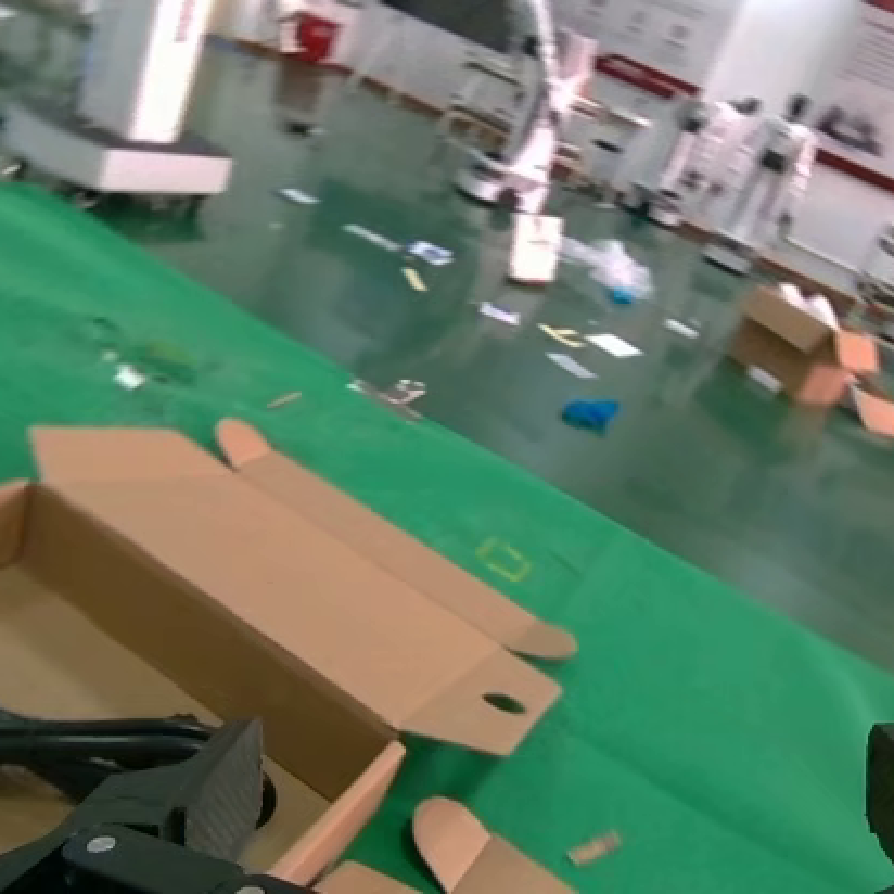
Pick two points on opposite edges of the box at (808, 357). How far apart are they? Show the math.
Physical span ~ 59.4 cm
Endpoints: (743, 324), (852, 379)
Span in the image = sqrt((852 - 743)**2 + (379 - 324)**2) = 122 px
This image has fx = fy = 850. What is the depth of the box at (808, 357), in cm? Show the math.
Depth = focal length * physical span / span in the image = 850 * 59.4 / 122 = 413.9 cm
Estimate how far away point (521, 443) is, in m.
2.702
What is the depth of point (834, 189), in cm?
569.9
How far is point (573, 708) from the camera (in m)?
0.525
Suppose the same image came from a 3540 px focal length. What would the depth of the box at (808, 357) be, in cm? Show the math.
Depth = focal length * physical span / span in the image = 3540 * 59.4 / 122 = 1723.6 cm
